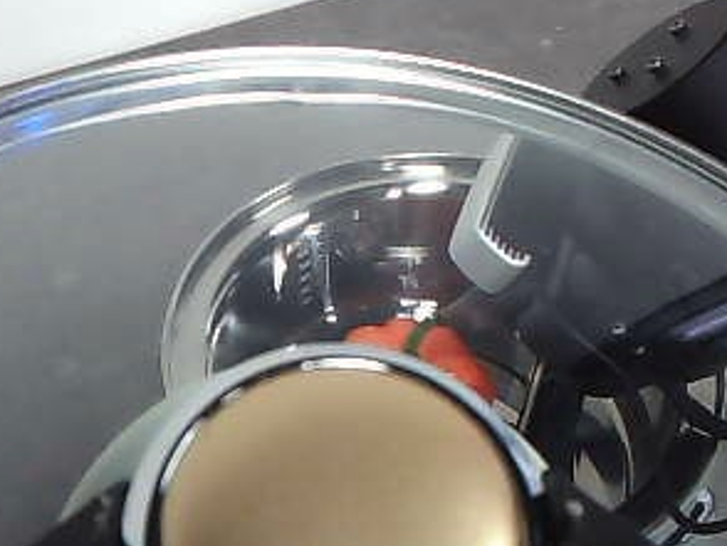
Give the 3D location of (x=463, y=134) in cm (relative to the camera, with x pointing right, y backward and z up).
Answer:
(1.9, -21.1, 2.6)

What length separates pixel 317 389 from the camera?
115 millimetres

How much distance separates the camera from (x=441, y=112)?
0.210 metres

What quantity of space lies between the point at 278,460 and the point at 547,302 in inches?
4.67

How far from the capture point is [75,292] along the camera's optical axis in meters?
0.205

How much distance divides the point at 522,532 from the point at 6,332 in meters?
0.123

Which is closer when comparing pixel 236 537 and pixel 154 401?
pixel 236 537

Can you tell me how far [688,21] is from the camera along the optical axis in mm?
391

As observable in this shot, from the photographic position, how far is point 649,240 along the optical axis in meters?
0.213

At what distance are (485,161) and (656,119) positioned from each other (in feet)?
0.564

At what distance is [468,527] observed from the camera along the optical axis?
0.354 ft

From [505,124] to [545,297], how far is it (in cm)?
3.5

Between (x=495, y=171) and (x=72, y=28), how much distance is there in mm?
679

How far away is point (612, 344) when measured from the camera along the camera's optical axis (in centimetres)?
22.0

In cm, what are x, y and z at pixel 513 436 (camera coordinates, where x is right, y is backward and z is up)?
(1.6, -11.8, -1.7)

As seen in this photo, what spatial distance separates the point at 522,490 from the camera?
4.51 inches

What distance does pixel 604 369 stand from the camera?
0.224 m

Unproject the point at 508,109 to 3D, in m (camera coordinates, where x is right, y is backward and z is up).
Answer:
(0.027, -0.210, 0.030)
